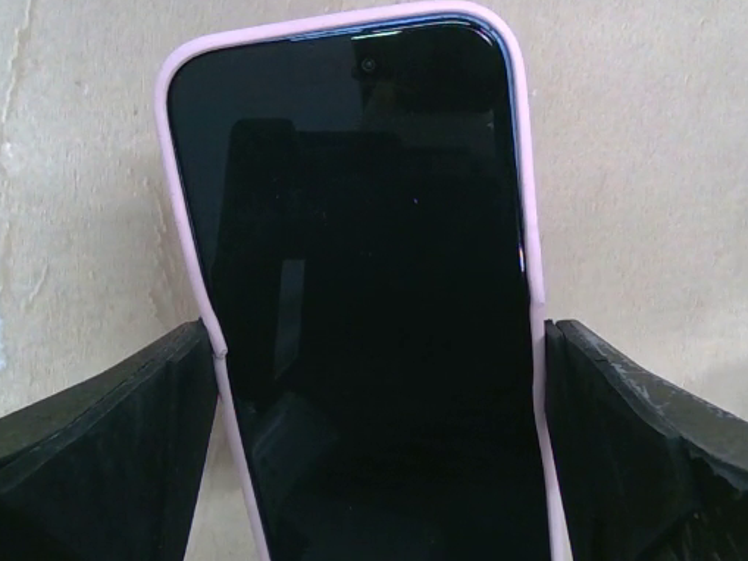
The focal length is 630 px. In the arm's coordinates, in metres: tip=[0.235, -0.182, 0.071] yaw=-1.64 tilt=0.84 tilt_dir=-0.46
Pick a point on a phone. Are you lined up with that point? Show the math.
Phone: at (353, 237)
Where the gripper would land, going straight down: (386, 334)
Error right in the image: about -0.013 m
Error up in the image: about 0.024 m
Image right, in the arm's axes = (cos(yaw), sin(yaw)) = (cos(-1.64), sin(-1.64)) = (-0.069, -0.998)
Image up, in the arm's axes = (-sin(yaw), cos(yaw)) = (0.998, -0.069)
Move = error right * image right + error up * image up = -0.013 * (-0.069, -0.998) + 0.024 * (0.998, -0.069) = (0.025, 0.011) m
Target = tip + move = (0.235, -0.182) + (0.025, 0.011) = (0.260, -0.171) m
Distance to move = sqrt(0.025^2 + 0.011^2) = 0.027 m
Lined up (within 0.02 m)? 0.027 >= 0.02, so no
